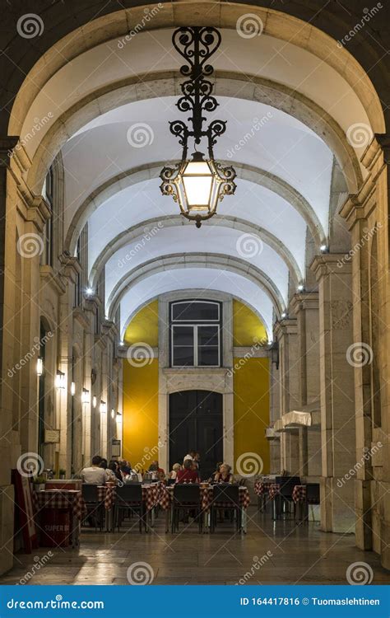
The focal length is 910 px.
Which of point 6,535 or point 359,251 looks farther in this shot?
point 359,251

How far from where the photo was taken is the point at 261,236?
21703mm

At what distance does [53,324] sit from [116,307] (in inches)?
424

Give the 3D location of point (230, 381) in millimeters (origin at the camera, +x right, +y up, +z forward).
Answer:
(1269, -2582, 32188)

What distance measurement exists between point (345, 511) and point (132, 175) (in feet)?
25.2

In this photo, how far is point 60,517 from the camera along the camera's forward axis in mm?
11930

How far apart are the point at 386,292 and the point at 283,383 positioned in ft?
46.9

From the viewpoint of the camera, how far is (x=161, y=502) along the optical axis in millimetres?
15109

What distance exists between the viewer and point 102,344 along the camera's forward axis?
2488cm

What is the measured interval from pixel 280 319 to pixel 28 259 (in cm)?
1485

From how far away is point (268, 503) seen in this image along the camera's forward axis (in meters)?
26.9

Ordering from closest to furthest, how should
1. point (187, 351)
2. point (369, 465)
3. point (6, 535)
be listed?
point (6, 535), point (369, 465), point (187, 351)

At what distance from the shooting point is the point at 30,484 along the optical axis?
448 inches

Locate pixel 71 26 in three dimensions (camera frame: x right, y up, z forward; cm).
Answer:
(-138, 315, 1016)

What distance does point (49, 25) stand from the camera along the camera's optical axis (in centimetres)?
1009

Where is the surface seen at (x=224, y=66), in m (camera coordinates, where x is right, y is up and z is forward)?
(0.41, 3.39, 12.70)

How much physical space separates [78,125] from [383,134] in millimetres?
4993

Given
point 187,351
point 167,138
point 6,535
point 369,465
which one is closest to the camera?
point 6,535

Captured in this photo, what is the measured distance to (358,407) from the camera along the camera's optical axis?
11.9m

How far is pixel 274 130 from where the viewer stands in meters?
15.9

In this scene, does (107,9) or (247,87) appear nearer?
(107,9)

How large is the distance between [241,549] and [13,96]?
21.0ft
